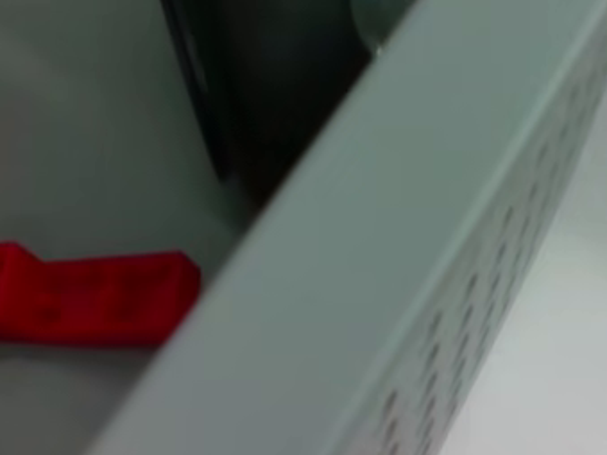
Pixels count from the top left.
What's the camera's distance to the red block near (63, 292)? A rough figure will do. ~21 cm.
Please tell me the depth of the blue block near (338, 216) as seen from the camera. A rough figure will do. Not found.
